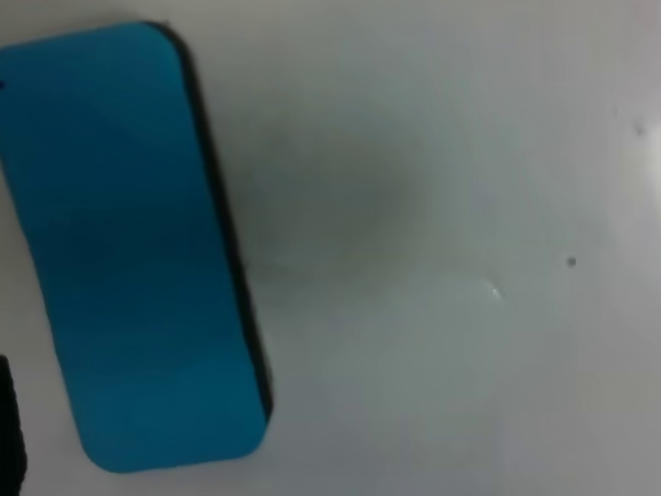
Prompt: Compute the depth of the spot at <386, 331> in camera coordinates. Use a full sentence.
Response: The spot at <386, 331> lies at roughly 20.5 cm from the camera.

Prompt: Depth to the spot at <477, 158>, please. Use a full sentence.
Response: The z-distance from the camera to the spot at <477, 158> is 19.5 cm.

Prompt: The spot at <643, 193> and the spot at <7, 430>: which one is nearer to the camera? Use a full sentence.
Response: In this photo, of the spot at <643, 193> and the spot at <7, 430>, the one closer to the camera is the spot at <7, 430>.

